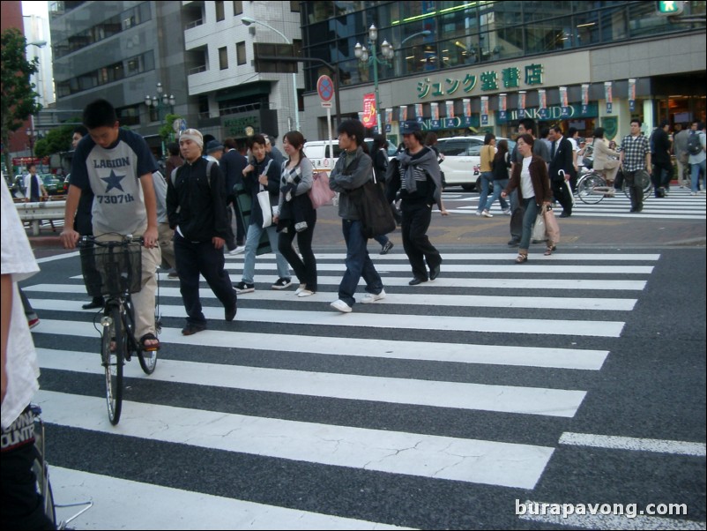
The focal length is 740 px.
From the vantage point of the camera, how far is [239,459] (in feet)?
13.5

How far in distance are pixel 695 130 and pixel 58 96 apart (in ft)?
228

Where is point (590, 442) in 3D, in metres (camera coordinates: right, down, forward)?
(1.30, 0.97, 4.04)

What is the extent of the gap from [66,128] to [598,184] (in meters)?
51.7

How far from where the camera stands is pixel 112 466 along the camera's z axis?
418cm

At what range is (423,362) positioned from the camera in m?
5.85

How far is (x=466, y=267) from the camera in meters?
10.1

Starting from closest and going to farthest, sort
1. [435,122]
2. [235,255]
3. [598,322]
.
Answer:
1. [598,322]
2. [235,255]
3. [435,122]

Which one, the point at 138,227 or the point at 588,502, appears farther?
the point at 138,227

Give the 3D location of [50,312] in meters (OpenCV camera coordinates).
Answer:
(-3.77, 0.59, 9.18)

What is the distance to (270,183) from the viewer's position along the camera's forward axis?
29.3 ft

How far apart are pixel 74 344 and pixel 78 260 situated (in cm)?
712

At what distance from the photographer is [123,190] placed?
17.7ft

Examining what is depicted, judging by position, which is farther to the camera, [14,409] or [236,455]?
[236,455]

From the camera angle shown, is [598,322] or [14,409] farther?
[598,322]

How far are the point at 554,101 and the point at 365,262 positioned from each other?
93.9 ft

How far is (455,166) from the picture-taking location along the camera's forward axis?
2548 centimetres

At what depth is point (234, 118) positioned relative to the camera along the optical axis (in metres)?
50.9

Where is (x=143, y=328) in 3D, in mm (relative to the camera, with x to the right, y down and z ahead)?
(-1589, 476, 5574)

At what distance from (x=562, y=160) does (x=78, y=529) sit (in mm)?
12331

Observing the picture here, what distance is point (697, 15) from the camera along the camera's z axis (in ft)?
10.6

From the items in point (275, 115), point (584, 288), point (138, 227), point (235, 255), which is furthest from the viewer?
point (275, 115)

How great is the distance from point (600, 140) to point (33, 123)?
207ft
